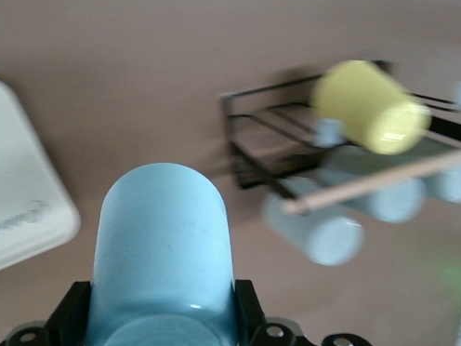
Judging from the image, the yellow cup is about 111 millimeters long.
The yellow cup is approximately 69 millimeters in width.
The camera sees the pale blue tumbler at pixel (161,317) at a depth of 116 millimeters.
